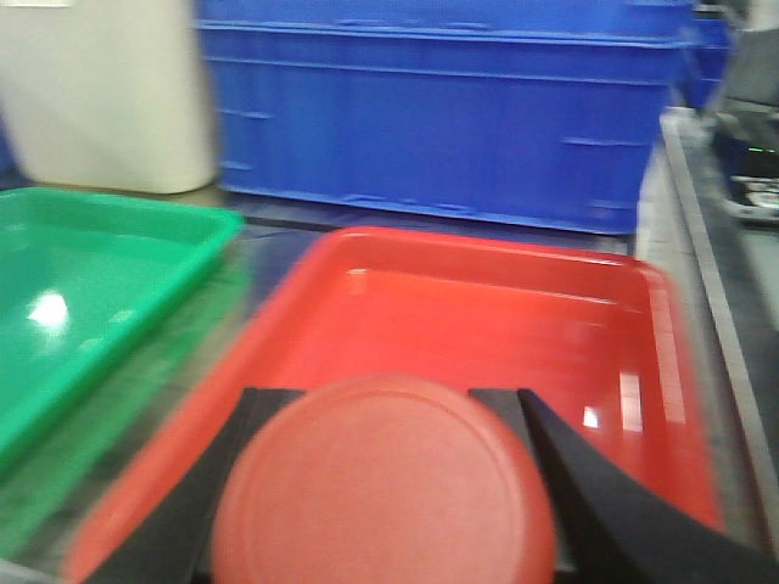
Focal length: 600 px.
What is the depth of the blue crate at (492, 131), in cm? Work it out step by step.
True span: about 38.9 cm
Opposite edges: (221, 120), (654, 138)
Span in the image = sqrt((654 - 221)^2 + (138 - 120)^2) = 433 px
Distance = focal length * true span / span in the image = 600 * 38.9 / 433 = 53.9 cm
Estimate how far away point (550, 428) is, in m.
0.100
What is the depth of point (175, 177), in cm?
61.4
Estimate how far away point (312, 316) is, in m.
0.428
